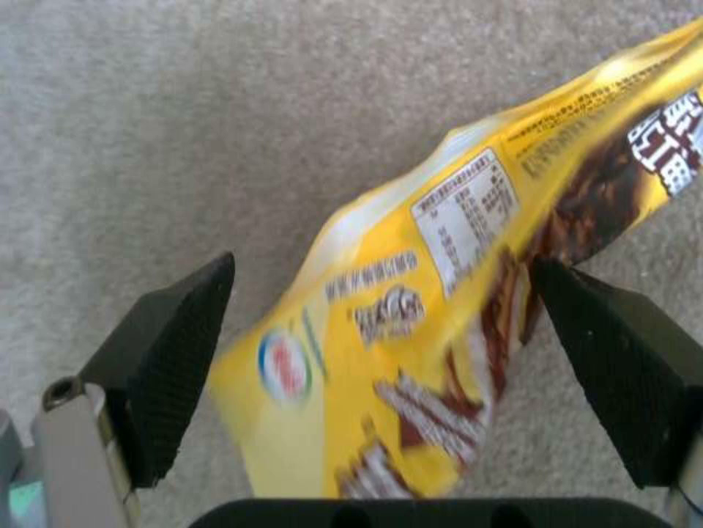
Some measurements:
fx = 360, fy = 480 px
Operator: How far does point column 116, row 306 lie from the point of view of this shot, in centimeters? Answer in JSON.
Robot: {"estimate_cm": 34.4}
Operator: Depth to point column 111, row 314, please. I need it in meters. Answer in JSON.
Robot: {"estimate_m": 0.342}
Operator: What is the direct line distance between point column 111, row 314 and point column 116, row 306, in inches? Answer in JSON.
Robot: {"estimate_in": 0.3}
